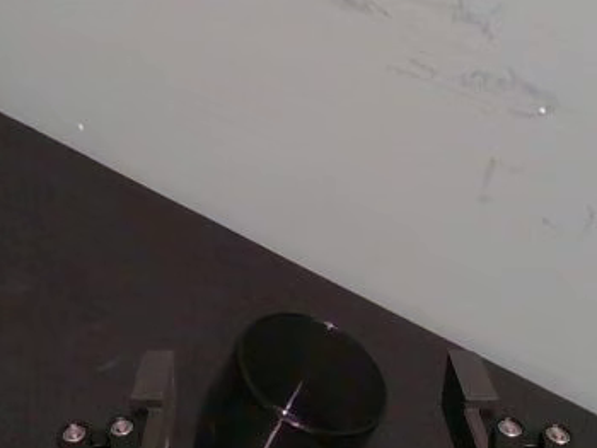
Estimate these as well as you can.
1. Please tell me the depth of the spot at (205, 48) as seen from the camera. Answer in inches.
16.5
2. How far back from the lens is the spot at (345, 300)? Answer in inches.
17.5
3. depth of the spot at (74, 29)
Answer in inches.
17.3
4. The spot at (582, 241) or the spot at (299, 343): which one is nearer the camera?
spot at (299, 343)
